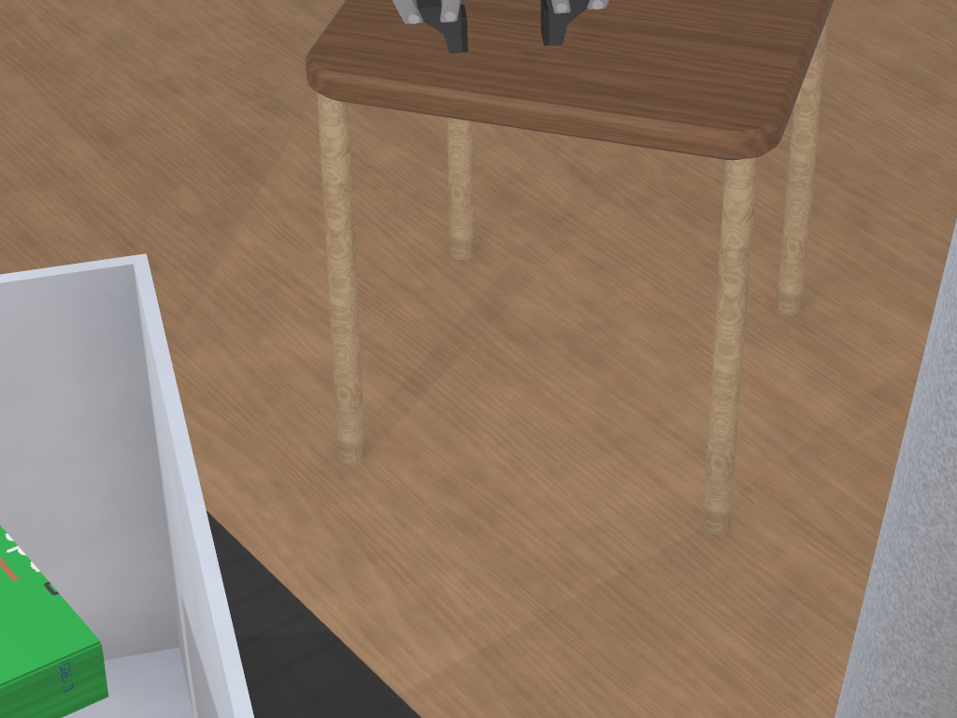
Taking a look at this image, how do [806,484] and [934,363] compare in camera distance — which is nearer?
[934,363]

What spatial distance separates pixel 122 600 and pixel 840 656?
1209 millimetres

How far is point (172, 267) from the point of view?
2659 mm

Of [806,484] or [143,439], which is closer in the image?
[143,439]

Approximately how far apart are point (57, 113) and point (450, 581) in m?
1.003

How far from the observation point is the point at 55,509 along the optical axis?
1.020 metres

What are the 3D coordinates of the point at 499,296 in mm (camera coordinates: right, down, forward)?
(23, -69, 2608)

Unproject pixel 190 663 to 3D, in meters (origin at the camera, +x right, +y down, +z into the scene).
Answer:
(-0.124, 0.130, 1.001)

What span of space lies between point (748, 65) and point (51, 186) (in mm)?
1028

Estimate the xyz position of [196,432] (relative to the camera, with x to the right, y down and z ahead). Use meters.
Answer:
(-0.292, 0.076, 2.421)

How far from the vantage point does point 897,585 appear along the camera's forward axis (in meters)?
0.353

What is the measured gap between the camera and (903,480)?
346 mm

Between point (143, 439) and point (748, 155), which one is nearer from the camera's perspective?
point (143, 439)

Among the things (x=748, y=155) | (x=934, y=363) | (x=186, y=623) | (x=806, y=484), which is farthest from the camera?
(x=806, y=484)

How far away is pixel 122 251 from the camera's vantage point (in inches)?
105.72

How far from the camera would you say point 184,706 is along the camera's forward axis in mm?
1055

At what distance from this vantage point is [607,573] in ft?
7.362

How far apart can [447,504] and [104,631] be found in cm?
126.6

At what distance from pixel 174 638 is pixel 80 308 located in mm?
194

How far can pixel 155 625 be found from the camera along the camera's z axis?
1.074 meters

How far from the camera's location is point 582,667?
2.143 metres

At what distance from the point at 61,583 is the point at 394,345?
150.0cm

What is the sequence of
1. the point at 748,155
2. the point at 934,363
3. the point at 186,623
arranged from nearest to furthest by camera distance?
the point at 934,363, the point at 186,623, the point at 748,155
